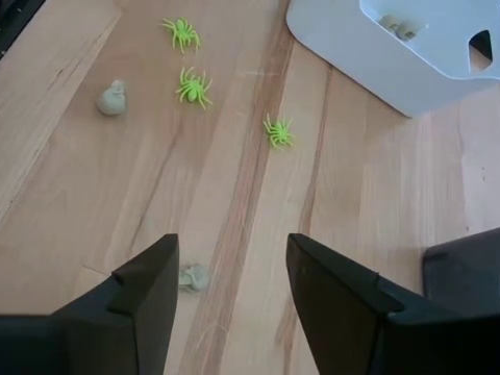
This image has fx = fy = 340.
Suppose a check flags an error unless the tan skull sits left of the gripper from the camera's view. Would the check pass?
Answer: yes
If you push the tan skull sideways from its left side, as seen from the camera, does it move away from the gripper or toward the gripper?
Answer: toward the gripper
